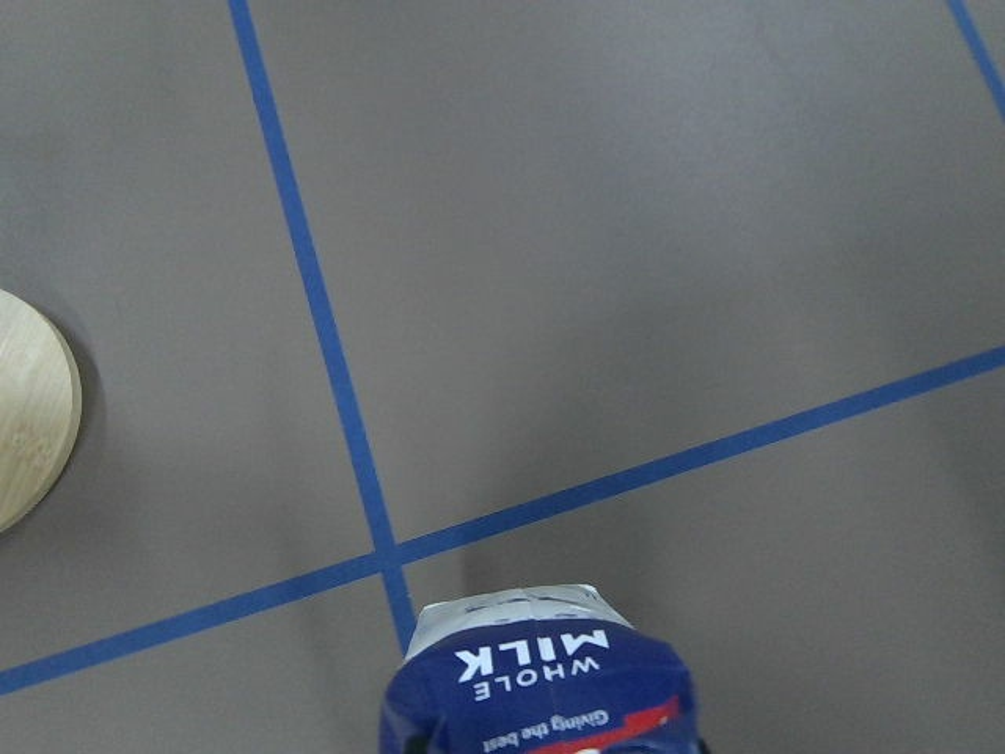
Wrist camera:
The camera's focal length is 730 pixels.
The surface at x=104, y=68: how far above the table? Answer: 0.000 meters
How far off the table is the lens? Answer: 0.366 meters
